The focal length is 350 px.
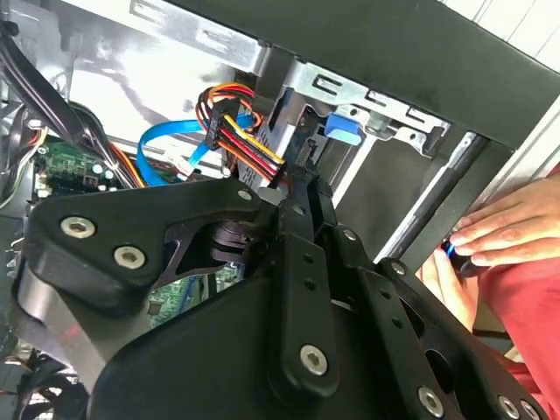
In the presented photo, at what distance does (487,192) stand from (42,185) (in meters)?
0.477

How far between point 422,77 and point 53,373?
0.420 meters

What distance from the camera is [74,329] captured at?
0.210ft

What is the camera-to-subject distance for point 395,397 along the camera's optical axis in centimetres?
6.5

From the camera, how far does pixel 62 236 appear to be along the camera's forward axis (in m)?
0.066

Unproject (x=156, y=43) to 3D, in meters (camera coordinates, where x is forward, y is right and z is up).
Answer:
(0.269, -0.095, 0.129)

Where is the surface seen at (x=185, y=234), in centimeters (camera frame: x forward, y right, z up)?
(9.3, -2.5, -0.7)

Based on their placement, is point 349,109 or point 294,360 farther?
point 349,109

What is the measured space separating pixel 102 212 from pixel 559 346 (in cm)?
69.9

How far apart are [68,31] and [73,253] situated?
7.93 inches

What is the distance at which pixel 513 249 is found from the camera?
38.9cm

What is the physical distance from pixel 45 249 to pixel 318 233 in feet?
0.289

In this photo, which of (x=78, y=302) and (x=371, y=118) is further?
(x=371, y=118)

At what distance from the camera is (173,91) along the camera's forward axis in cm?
29.3

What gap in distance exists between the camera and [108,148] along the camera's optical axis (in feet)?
0.766

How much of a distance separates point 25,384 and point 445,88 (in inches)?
16.83

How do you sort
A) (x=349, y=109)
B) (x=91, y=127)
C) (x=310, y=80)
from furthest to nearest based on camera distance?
1. (x=91, y=127)
2. (x=349, y=109)
3. (x=310, y=80)

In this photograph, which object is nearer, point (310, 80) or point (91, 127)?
point (310, 80)

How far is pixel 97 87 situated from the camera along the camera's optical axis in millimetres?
280

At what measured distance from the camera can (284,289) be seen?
7.7cm

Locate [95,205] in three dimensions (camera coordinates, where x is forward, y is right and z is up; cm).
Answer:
(7.7, -4.1, 0.1)

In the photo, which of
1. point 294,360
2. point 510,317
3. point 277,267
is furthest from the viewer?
point 510,317

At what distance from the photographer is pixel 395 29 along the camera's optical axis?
12.6 centimetres
